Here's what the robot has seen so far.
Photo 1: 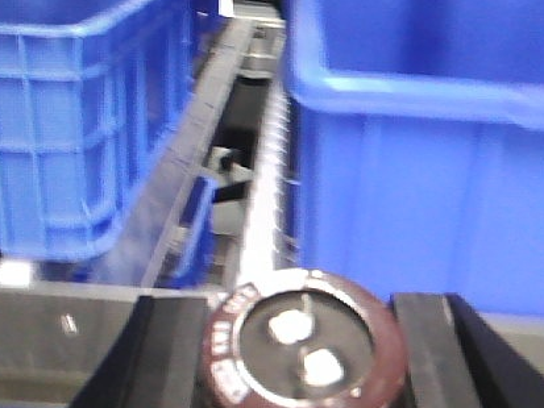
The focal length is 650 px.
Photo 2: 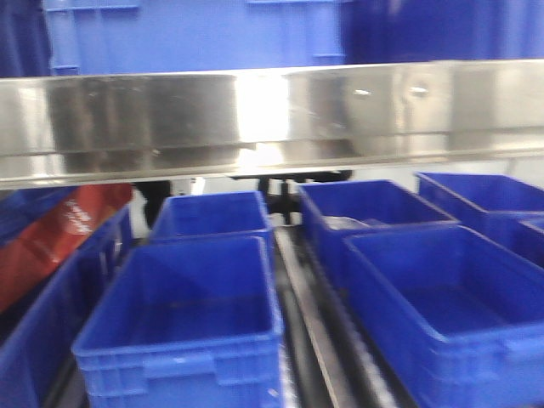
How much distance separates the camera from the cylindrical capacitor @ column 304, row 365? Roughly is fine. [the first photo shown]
Around 0.09 m.

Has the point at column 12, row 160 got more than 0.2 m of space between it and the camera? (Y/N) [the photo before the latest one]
Y.

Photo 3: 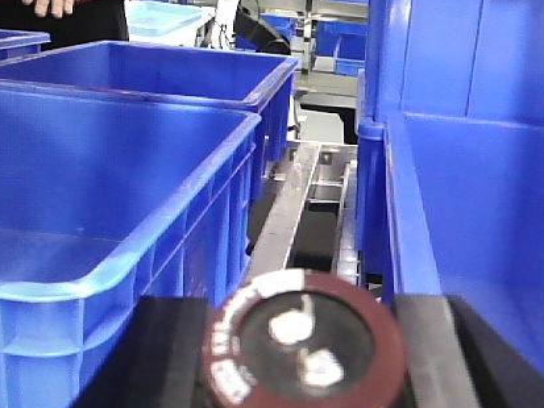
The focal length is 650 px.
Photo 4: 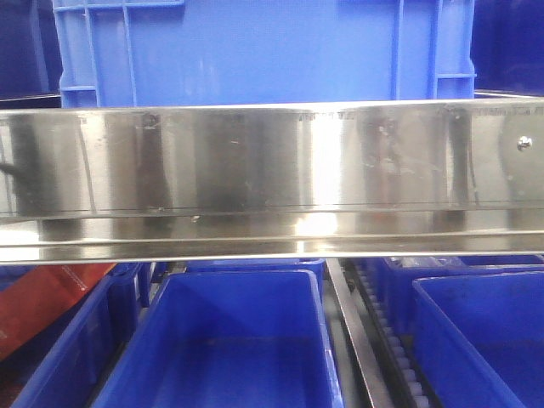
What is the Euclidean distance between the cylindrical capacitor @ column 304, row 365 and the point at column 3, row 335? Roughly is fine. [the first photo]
Around 0.37 m.

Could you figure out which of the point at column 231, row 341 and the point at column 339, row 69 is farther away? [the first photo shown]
The point at column 339, row 69.

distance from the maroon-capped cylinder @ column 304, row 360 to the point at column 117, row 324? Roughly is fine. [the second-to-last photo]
Around 0.23 m.

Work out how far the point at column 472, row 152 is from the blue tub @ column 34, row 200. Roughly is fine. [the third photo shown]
Around 0.45 m.

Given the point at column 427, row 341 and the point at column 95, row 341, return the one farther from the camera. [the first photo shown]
The point at column 95, row 341.

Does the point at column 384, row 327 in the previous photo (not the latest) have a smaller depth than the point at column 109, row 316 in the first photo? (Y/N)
Y.

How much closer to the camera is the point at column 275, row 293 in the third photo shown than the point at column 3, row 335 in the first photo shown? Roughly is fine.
0.32 m.

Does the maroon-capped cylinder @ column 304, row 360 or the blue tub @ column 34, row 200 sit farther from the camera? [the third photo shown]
The blue tub.

